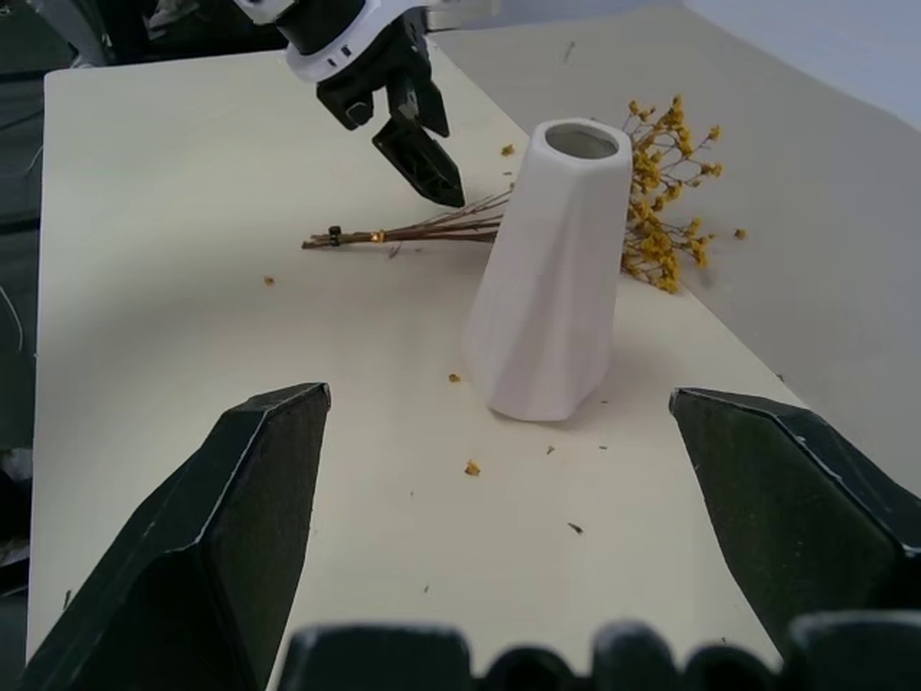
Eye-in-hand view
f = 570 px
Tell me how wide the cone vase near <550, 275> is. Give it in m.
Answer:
Approximately 0.060 m.
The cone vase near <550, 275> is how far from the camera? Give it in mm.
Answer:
Approximately 247 mm.
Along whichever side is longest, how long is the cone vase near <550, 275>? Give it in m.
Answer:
Approximately 0.150 m.
